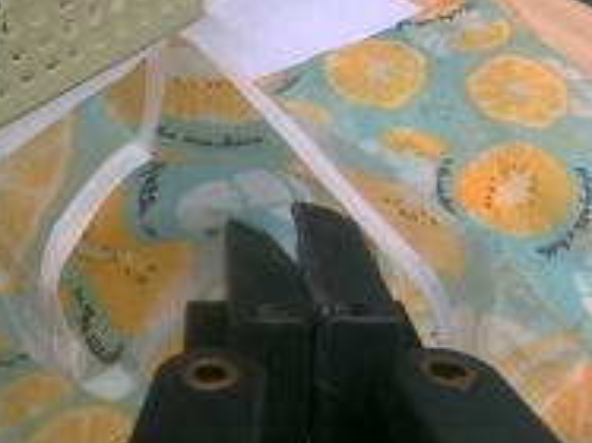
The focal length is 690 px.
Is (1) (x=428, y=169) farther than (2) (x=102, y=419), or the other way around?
(1) (x=428, y=169)

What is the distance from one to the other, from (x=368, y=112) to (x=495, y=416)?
293mm

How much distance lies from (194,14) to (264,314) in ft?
1.145

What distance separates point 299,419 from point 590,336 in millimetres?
226

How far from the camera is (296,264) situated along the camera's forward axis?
98mm

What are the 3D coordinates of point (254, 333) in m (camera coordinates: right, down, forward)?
(-0.005, 0.013, 0.081)

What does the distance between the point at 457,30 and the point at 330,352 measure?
0.328 meters

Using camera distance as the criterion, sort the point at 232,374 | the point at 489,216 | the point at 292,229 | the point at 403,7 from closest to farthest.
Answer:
the point at 232,374
the point at 292,229
the point at 489,216
the point at 403,7

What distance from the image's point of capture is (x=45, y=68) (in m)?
0.347

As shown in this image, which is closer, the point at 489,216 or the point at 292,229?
the point at 292,229

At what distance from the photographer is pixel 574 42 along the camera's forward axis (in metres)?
0.423

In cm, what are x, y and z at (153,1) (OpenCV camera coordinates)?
(-7.8, -12.0, 37.0)

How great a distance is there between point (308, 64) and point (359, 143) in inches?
2.26

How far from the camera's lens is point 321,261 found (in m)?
0.094

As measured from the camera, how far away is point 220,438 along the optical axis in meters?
0.062

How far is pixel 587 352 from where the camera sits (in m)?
0.270

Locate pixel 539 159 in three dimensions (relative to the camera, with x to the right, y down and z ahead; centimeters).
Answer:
(11.0, -2.8, 32.6)

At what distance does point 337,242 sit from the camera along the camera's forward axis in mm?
103

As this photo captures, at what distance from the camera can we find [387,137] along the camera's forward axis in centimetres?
34.1

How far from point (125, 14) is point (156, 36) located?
3.1 cm

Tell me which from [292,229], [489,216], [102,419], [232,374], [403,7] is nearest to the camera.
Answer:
[232,374]

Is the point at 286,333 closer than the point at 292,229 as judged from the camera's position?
Yes

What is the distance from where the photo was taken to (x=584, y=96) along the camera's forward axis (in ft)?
1.131
